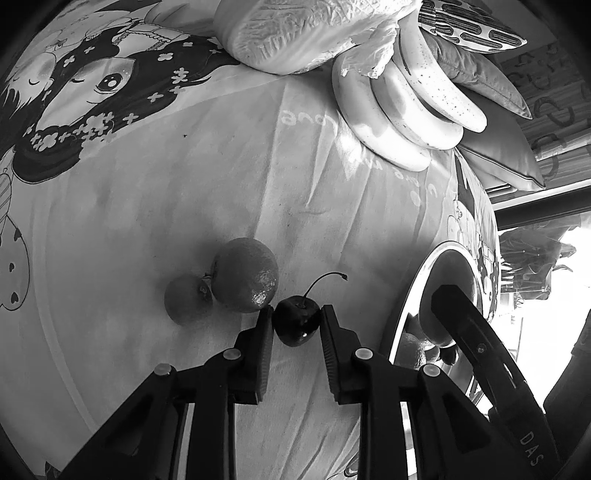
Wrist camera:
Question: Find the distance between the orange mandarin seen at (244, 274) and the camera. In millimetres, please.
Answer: Around 99 mm.

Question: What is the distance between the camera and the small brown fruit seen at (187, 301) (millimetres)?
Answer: It's 93 mm away.

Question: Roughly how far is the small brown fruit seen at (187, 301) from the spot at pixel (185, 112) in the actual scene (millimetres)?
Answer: It comes to 119 mm.

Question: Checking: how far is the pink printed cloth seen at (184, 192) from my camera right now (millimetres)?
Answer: 113 mm, roughly.

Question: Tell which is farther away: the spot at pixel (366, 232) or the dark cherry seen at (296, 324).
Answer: That would be the spot at pixel (366, 232).

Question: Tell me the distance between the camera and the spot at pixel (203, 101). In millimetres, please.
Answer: 121 mm or so.

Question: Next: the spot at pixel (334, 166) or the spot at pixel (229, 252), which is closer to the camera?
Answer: Pretty sure it's the spot at pixel (229, 252).

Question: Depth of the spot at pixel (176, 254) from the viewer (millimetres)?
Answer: Roughly 109 mm.

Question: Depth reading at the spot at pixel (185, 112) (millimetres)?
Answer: That's 115 mm.

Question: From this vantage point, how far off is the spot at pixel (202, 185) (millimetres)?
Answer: Maybe 118 mm.

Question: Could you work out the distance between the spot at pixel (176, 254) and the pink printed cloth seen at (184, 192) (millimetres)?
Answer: Estimated: 35 mm.

